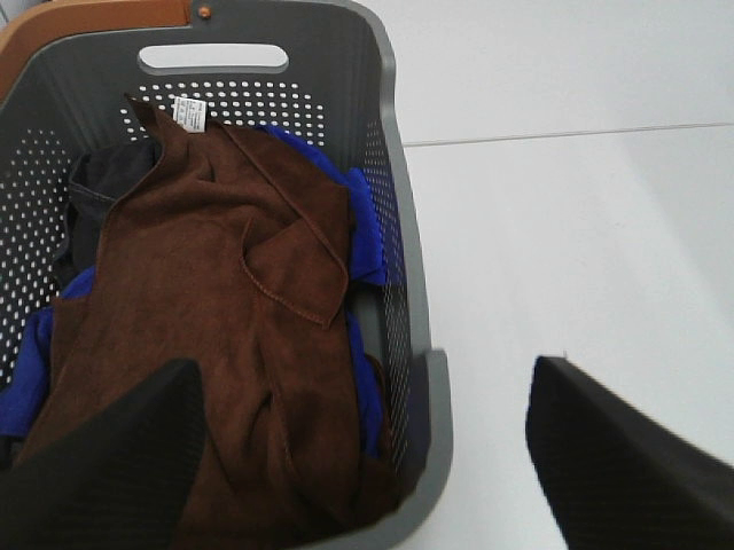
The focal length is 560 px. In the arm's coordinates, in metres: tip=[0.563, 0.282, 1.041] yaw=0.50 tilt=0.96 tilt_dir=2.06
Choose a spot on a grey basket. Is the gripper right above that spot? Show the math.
Grey basket: pixel (64, 109)
Spot straight below the gripper: below the image
Error right in the image ≈ -0.231 m
Error up in the image ≈ 0.304 m
Image right, in the arm's axes = (cos(yaw), sin(yaw)) = (cos(0.50), sin(0.50)) = (0.878, 0.479)
Image up, in the arm's axes = (-sin(yaw), cos(yaw)) = (-0.479, 0.878)
Move = error right × image right + error up × image up = -0.231 × (0.878, 0.479) + 0.304 × (-0.479, 0.878) = (-0.348, 0.156) m
Target = tip + move = (0.563, 0.282) + (-0.348, 0.156) = (0.215, 0.438) m
Length of the move = √((-0.348)² + 0.156²) = 0.381 m
Lined up (within 0.02 m)? 0.381 ≥ 0.02, so no
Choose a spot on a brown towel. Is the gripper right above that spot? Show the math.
Brown towel: pixel (223, 274)
Spot straight below the gripper: below the image
Error right in the image ≈ -0.088 m
Error up in the image ≈ 0.163 m
Image right, in the arm's axes = (cos(yaw), sin(yaw)) = (cos(0.50), sin(0.50)) = (0.878, 0.479)
Image up, in the arm's axes = (-sin(yaw), cos(yaw)) = (-0.479, 0.878)
Move = error right × image right + error up × image up = -0.088 × (0.878, 0.479) + 0.163 × (-0.479, 0.878) = (-0.155, 0.101) m
Target = tip + move = (0.563, 0.282) + (-0.155, 0.101) = (0.408, 0.383) m
Length of the move = √((-0.155)² + 0.101²) = 0.185 m
Lined up (within 0.02 m)? 0.185 ≥ 0.02, so no
